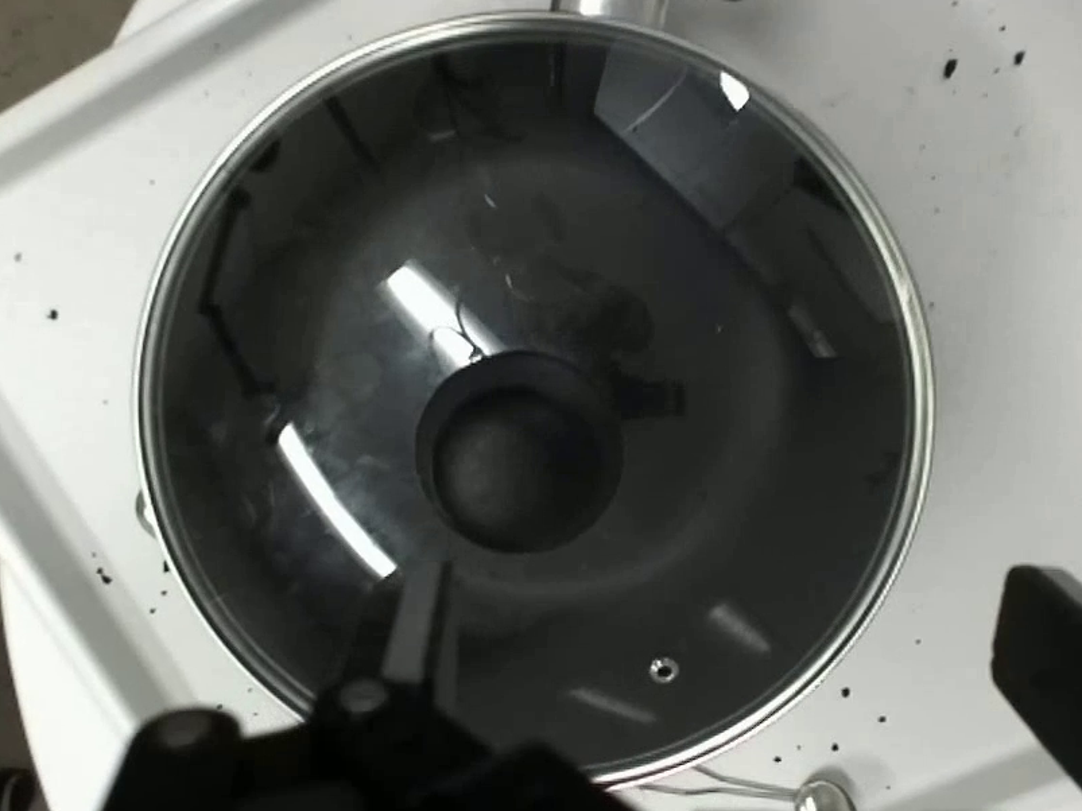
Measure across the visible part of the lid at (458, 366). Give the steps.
Actual span ≈ 24.7 cm
Endpoints: (153, 295), (922, 475)
Span in pixels = √((922 - 153)² + (475 - 295)²) = 790 px
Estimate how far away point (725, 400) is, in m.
0.40
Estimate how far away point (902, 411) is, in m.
0.31
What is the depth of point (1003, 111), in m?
0.38
